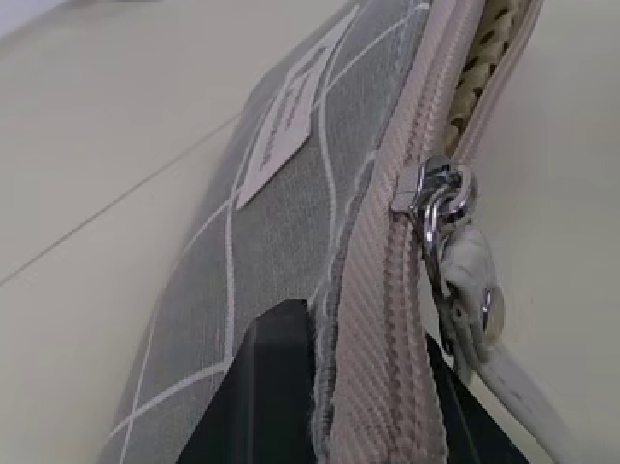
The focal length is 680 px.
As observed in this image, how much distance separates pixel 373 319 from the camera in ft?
0.231

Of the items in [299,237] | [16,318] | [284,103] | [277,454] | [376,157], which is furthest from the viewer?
[16,318]

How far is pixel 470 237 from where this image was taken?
0.264 feet

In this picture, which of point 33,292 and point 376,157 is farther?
point 33,292

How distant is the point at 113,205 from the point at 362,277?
0.735 ft

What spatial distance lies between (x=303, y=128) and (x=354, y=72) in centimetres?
1.8

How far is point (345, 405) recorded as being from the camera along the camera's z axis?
0.064 meters

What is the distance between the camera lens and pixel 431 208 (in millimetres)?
81

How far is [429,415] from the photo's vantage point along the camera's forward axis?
6.3 cm

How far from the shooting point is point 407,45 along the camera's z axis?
12.1cm

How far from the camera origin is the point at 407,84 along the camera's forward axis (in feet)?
0.348

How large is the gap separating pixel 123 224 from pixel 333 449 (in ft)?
0.721

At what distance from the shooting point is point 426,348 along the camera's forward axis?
7.0 cm

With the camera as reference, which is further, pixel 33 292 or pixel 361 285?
pixel 33 292

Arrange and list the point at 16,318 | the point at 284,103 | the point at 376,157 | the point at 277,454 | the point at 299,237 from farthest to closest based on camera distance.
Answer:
the point at 16,318, the point at 284,103, the point at 299,237, the point at 376,157, the point at 277,454

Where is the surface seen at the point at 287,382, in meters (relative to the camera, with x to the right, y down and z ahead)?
(-0.002, 0.015, 0.068)

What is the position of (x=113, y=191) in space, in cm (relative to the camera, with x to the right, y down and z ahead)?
(-8.5, -1.7, 29.0)

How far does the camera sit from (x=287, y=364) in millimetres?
70

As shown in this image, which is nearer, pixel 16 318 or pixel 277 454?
pixel 277 454

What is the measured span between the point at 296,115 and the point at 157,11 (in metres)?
0.373

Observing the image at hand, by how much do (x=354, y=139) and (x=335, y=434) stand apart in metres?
0.068

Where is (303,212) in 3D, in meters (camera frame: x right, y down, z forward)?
(-0.001, -0.004, 0.126)
